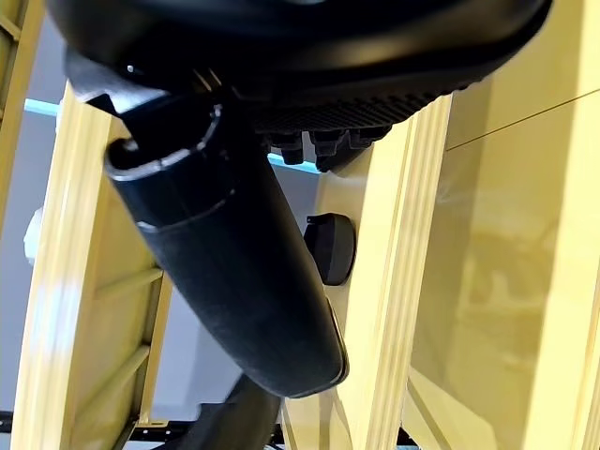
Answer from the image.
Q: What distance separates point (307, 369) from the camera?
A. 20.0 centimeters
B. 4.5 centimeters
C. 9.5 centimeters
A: C
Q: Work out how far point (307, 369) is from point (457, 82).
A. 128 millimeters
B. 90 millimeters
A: B
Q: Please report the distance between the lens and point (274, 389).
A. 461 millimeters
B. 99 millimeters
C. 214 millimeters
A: B
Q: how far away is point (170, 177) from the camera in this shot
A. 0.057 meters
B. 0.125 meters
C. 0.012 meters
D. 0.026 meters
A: A
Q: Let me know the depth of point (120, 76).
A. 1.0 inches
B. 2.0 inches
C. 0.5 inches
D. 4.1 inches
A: B
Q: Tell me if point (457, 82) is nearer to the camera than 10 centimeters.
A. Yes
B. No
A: A
